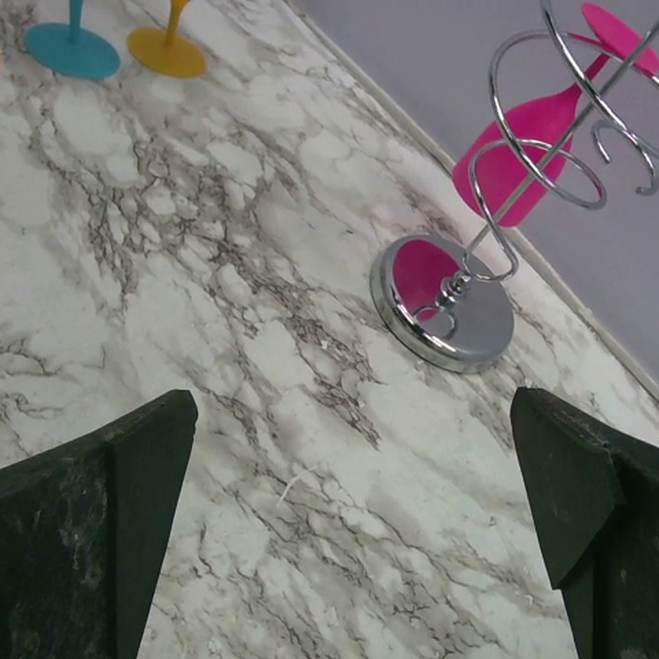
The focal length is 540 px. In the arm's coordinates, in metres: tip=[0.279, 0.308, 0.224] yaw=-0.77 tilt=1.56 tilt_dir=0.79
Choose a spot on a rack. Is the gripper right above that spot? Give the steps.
Rack: pixel (446, 309)
Going straight down, the gripper lands at: (199, 580)
Gap right in the image ≈ 0.168 m
Gap up in the image ≈ 0.235 m
Image right, in the arm's axes = (cos(yaw), sin(yaw)) = (cos(-0.77), sin(-0.77)) = (0.718, -0.696)
Image up, in the arm's axes = (-sin(yaw), cos(yaw)) = (0.696, 0.718)
Move = gap right · image right + gap up · image up = 0.168 · (0.718, -0.696) + 0.235 · (0.696, 0.718) = (0.284, 0.052) m
Goal = tip + move = (0.279, 0.308) + (0.284, 0.052) = (0.563, 0.360) m
Length of the move = √(0.284² + 0.052²) = 0.289 m
Lined up (within 0.02 m)? 0.289 ≥ 0.02, so no
